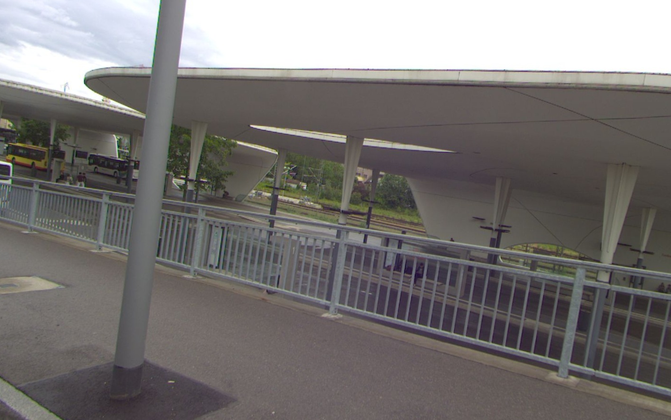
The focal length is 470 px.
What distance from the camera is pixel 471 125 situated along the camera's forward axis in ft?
38.5

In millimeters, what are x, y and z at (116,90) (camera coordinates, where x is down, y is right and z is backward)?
(-4740, -8979, -20649)

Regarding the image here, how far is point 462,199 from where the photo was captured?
4709 centimetres

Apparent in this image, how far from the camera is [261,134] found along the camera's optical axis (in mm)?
29857

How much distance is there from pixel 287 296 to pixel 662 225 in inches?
1321

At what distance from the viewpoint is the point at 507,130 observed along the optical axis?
37.0 feet

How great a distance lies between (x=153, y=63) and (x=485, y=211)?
45615mm

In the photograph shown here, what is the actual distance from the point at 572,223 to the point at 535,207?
3.63 m

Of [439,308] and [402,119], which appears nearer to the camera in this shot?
[402,119]

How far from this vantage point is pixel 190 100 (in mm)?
17948

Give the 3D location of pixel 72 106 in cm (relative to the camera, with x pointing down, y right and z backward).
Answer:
(-672, -1778, -3434)

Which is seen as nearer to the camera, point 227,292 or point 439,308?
point 227,292

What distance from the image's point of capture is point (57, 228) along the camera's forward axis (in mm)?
9192

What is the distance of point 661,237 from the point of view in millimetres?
36259

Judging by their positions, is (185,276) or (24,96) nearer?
(185,276)

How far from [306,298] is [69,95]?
23.3m

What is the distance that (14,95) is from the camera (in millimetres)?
32735

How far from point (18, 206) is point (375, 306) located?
47.8 feet

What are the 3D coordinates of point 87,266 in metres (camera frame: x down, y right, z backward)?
(0.77, -3.46, -7.01)

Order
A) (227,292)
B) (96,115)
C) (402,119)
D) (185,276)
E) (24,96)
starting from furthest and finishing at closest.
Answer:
(96,115) > (24,96) > (227,292) > (402,119) > (185,276)

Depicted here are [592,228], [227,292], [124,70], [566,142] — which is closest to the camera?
[566,142]

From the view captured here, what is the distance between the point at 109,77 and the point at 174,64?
705 inches

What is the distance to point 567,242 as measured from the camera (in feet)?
134
